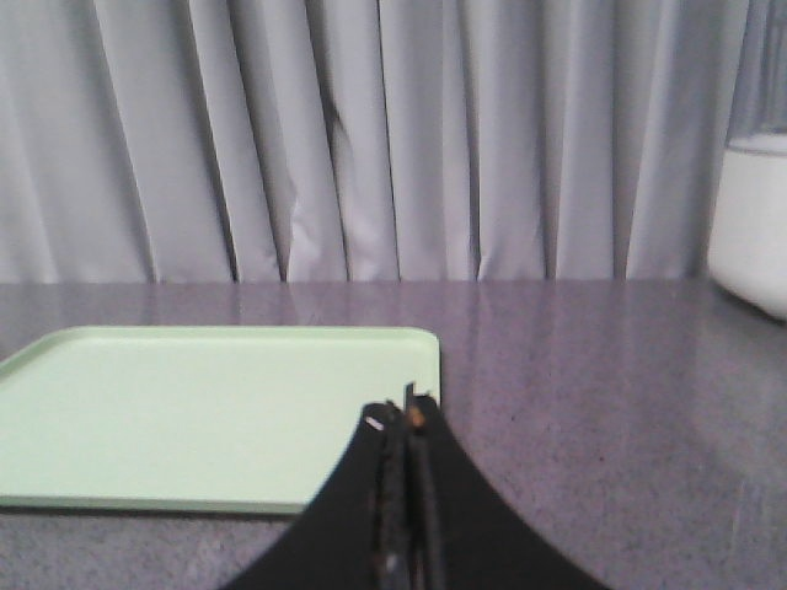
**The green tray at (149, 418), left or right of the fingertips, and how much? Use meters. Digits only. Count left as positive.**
+0.18

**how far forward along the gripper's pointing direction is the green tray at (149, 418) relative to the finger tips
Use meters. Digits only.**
0.28

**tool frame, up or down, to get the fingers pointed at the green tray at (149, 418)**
down

